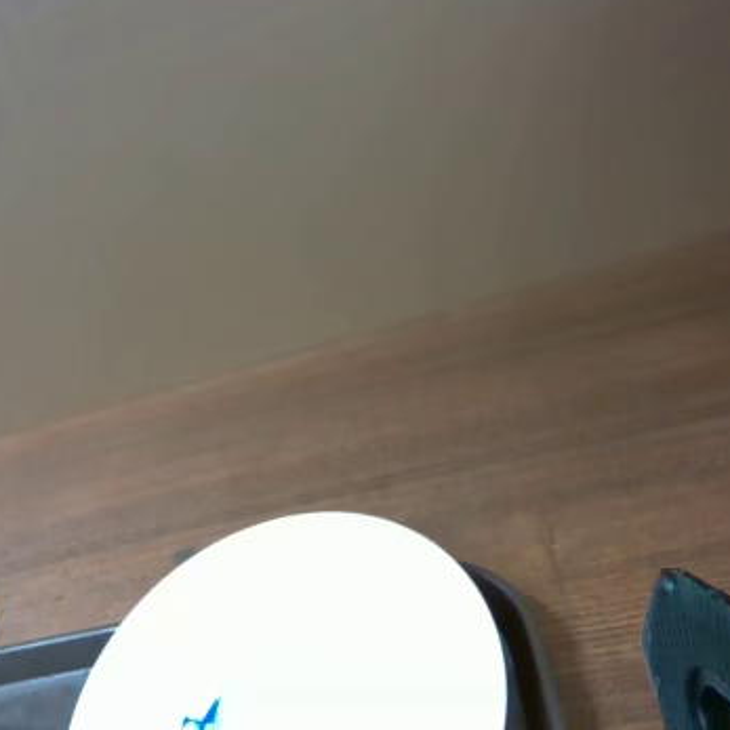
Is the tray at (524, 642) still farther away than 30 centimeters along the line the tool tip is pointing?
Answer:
Nope.
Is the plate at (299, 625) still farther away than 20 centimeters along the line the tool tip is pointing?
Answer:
Nope.
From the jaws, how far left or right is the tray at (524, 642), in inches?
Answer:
Right: 3.4 inches.
